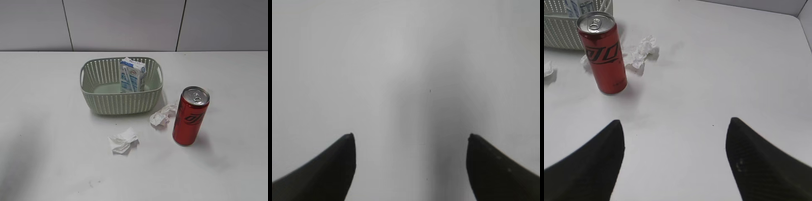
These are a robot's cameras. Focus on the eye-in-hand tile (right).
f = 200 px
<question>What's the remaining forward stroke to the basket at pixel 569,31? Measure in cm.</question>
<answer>32.5 cm</answer>
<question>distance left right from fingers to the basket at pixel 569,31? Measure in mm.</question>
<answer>204 mm left</answer>
